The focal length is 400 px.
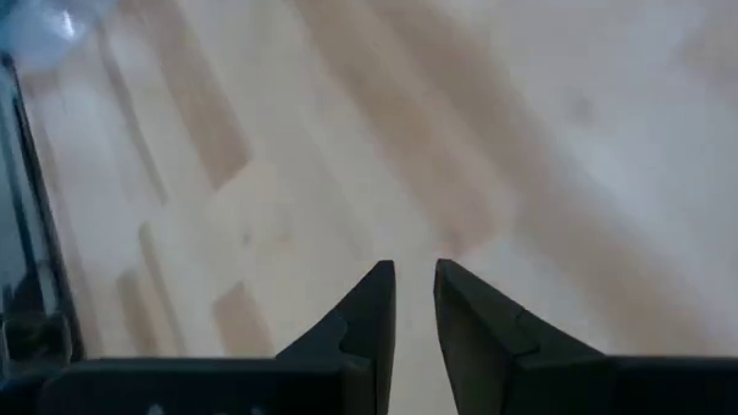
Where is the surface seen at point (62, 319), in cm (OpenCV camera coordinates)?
(-27.0, 9.9, 35.1)

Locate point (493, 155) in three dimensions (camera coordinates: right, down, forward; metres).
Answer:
(0.072, -0.030, 0.226)

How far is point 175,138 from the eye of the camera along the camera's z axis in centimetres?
34.3

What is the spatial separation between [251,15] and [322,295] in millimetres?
235

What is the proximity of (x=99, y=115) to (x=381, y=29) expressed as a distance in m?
0.304

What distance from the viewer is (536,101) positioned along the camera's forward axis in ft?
0.723

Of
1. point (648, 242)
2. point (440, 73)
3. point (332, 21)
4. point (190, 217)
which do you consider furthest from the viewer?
point (190, 217)

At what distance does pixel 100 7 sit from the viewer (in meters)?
0.418

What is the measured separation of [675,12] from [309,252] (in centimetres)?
24.6

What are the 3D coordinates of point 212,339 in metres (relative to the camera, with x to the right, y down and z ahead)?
(-0.115, 0.098, 0.292)

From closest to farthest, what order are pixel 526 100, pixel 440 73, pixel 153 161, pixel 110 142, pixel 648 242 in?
pixel 648 242
pixel 526 100
pixel 440 73
pixel 153 161
pixel 110 142

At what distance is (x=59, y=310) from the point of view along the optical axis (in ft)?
1.161

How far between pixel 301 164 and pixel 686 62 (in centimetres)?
22.8

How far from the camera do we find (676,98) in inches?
7.55

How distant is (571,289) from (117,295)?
35.3cm

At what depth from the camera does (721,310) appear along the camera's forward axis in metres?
0.171

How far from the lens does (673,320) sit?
0.584 feet

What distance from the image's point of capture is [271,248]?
0.925ft

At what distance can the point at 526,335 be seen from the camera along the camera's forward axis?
0.064 meters

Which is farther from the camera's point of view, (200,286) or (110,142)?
(110,142)

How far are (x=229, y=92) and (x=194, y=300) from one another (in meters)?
0.168

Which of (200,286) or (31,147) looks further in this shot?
(31,147)

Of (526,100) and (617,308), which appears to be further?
(526,100)
